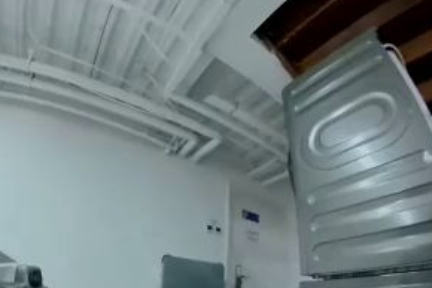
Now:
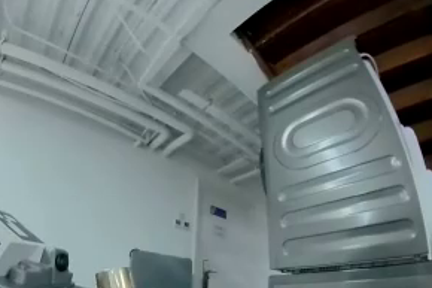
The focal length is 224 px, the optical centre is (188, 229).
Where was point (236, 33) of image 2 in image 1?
[256, 34]
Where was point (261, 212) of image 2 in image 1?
[291, 216]
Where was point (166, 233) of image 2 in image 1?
[197, 239]
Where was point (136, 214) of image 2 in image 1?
[167, 220]
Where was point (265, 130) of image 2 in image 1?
[292, 131]
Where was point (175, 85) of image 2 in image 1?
[200, 92]
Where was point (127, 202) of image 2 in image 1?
[158, 209]
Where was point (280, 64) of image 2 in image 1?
[304, 62]
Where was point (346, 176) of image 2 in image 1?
[377, 175]
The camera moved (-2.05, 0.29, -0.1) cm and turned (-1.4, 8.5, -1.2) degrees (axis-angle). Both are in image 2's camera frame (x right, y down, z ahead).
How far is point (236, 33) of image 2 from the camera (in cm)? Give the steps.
Same point in image 1: (256, 34)
Lens distortion: too large to triangulate
Depth ≈ 125.1 cm
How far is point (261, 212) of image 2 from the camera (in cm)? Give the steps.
Same point in image 1: (291, 216)
Lens distortion: too large to triangulate
Depth ≈ 340.1 cm
